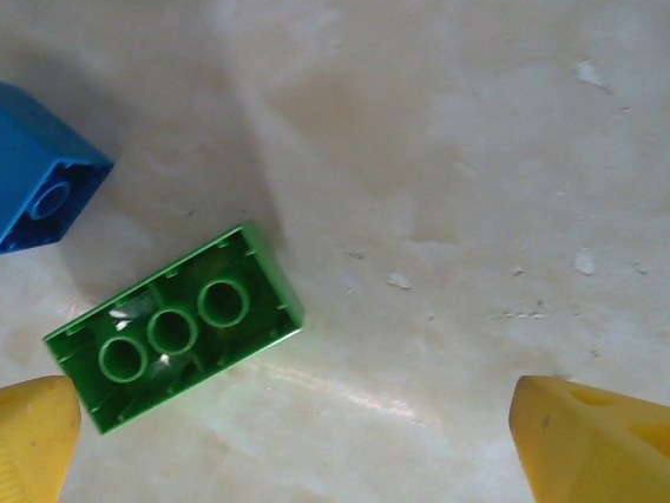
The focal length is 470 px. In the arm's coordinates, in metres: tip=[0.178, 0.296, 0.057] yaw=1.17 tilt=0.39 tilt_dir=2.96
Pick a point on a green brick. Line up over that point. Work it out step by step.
Green brick: pixel (175, 326)
Spot straight below the gripper: (308, 328)
Offset right in the picture ≈ -0.036 m
Offset up in the picture ≈ 0.004 m
Picture right, in the arm's axes = (cos(yaw), sin(yaw)) = (cos(1.17), sin(1.17)) = (0.390, 0.921)
Picture up, in the arm's axes = (-sin(yaw), cos(yaw)) = (-0.921, 0.390)
Move = offset right × picture right + offset up × picture up = -0.036 × (0.390, 0.921) + 0.004 × (-0.921, 0.390) = (-0.018, -0.032) m
Goal = tip + move = (0.178, 0.296) + (-0.018, -0.032) = (0.160, 0.264) m
Length of the move = √((-0.018)² + (-0.032)²) = 0.037 m
Lined up to begin with (within 0.02 m)? 0.037 ≥ 0.02, so no
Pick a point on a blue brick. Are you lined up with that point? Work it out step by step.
Blue brick: pixel (4, 178)
Spot straight below the gripper: (308, 328)
Offset right in the picture ≈ -0.074 m
Offset up in the picture ≈ 0.046 m
Picture right, in the arm's axes = (cos(yaw), sin(yaw)) = (cos(1.17), sin(1.17)) = (0.390, 0.921)
Picture up, in the arm's axes = (-sin(yaw), cos(yaw)) = (-0.921, 0.390)
Move = offset right × picture right + offset up × picture up = -0.074 × (0.390, 0.921) + 0.046 × (-0.921, 0.390) = (-0.071, -0.050) m
Goal = tip + move = (0.178, 0.296) + (-0.071, -0.050) = (0.107, 0.246) m
Length of the move = √((-0.071)² + (-0.050)²) = 0.087 m
Lined up (within 0.02 m)? 0.087 ≥ 0.02, so no
